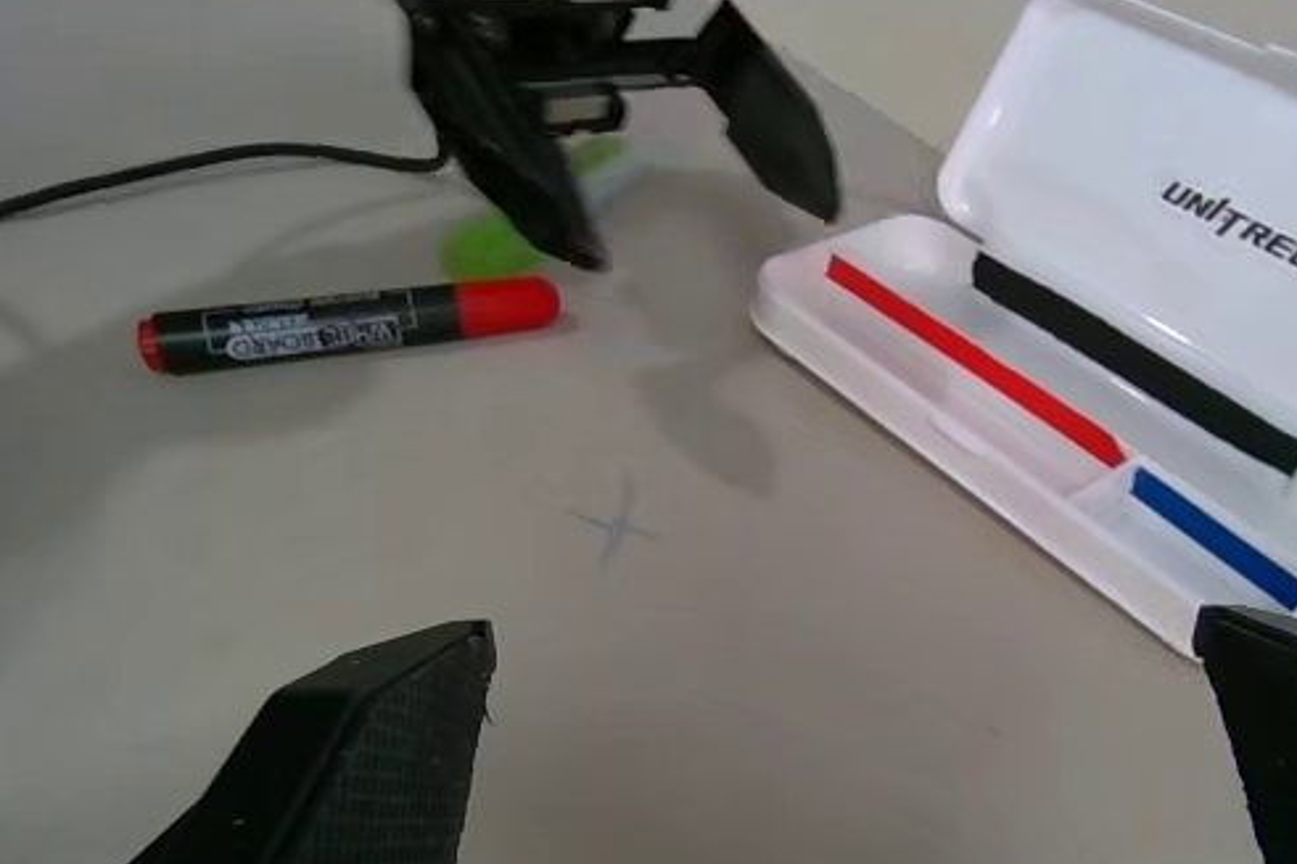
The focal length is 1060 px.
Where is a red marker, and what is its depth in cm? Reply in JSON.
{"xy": [180, 344], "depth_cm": 30.0}
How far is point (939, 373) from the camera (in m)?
0.34
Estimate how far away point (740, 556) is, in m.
0.28
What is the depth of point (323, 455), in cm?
28.9
